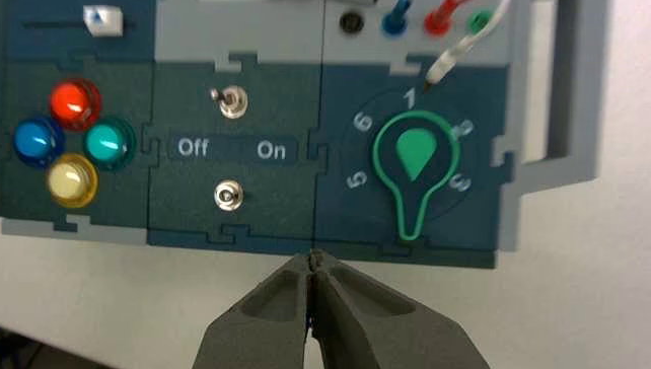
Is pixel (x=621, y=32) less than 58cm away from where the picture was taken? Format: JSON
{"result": true}
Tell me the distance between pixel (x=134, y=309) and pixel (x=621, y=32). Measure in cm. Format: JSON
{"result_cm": 42.0}
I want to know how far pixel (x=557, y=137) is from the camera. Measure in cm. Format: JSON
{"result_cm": 24.9}
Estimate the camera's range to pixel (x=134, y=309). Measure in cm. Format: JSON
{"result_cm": 34.0}
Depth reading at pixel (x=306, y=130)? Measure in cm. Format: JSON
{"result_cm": 24.4}
